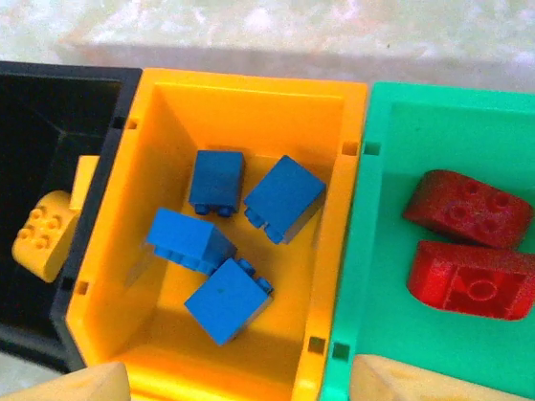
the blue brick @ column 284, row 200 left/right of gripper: Right.
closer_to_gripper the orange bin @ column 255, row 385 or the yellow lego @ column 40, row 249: The orange bin.
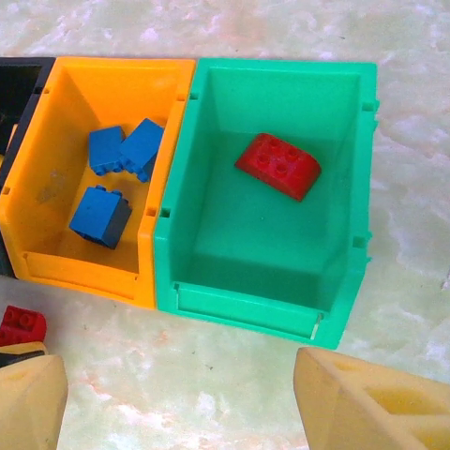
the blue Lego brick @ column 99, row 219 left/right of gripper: Left.
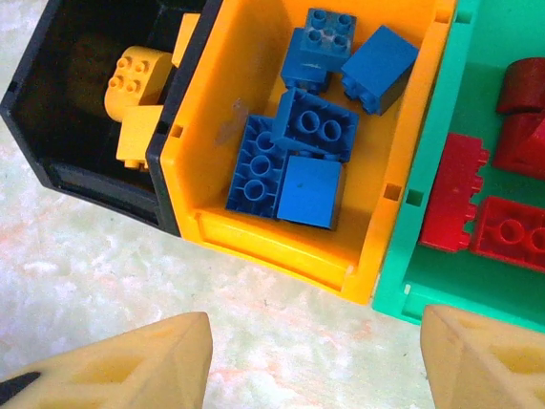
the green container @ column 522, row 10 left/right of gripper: Right.
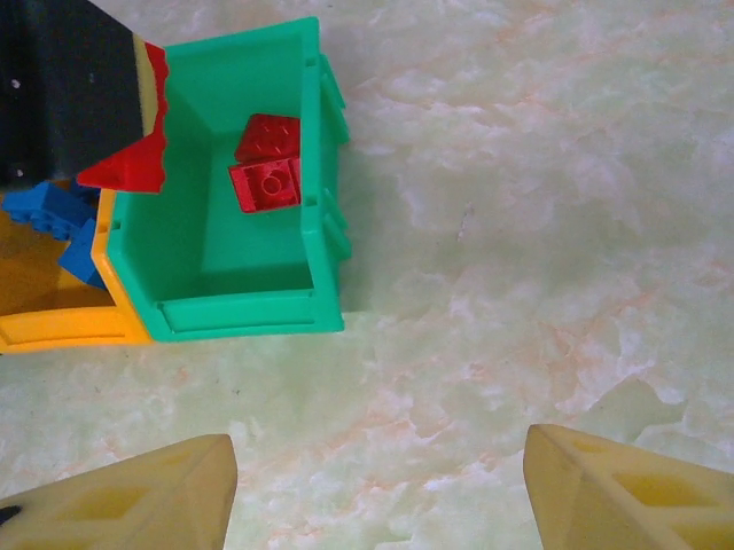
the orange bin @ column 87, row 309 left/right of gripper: Left.
